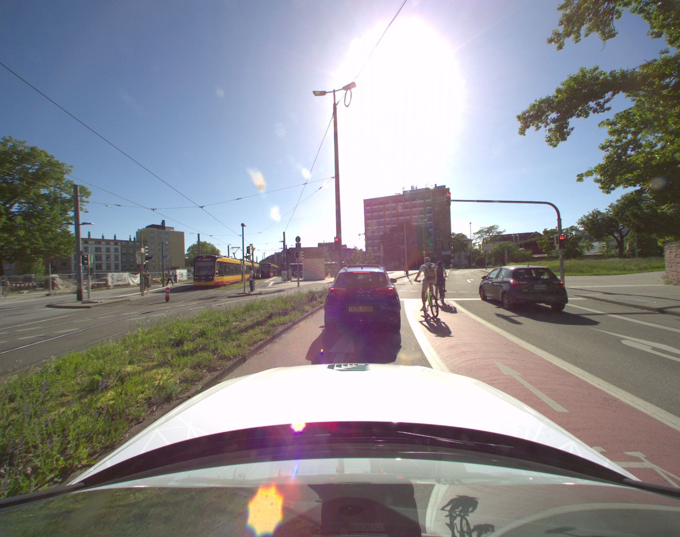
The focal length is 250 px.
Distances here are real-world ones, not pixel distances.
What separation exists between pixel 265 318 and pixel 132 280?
3965cm

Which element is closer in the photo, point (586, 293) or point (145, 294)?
point (586, 293)

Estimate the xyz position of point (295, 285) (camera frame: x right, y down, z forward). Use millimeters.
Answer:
(-4748, 1732, 24719)

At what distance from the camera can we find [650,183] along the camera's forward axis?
1189cm

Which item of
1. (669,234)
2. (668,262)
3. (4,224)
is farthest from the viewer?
(4,224)

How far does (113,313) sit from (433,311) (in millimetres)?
12512

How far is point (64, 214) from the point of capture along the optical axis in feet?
127

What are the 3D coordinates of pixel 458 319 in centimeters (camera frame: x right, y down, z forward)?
(324, 146, 722)

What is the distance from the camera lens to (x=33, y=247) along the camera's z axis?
112ft

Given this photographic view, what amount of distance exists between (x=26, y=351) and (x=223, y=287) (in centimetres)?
2145

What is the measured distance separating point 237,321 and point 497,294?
353 inches

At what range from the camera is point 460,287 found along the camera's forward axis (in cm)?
1705

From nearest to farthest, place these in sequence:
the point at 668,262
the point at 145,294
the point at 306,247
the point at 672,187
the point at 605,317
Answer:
the point at 605,317
the point at 672,187
the point at 668,262
the point at 145,294
the point at 306,247

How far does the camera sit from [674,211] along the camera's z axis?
11.5m

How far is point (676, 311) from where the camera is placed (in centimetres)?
747

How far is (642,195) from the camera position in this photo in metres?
12.4

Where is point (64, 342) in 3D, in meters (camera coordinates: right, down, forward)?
(-6.64, 1.77, 6.02)

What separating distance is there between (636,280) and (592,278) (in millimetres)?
2475

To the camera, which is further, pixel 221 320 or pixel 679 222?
pixel 679 222

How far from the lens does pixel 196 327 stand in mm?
6169

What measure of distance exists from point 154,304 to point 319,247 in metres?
58.2

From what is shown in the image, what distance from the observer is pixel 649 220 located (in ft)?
41.4
